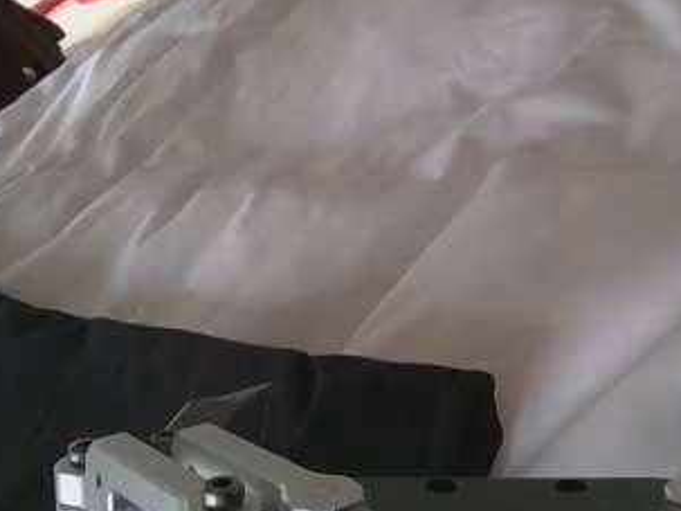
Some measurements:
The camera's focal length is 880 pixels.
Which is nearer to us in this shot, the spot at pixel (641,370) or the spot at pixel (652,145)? spot at pixel (641,370)
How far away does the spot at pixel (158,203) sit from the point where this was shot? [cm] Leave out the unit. 50.7
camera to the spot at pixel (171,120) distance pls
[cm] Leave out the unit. 60.5
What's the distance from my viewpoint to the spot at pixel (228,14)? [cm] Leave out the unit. 69.9
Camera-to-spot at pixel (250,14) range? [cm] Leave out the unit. 67.2
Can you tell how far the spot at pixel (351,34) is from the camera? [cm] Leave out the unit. 55.8
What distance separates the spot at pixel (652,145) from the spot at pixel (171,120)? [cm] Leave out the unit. 37.1
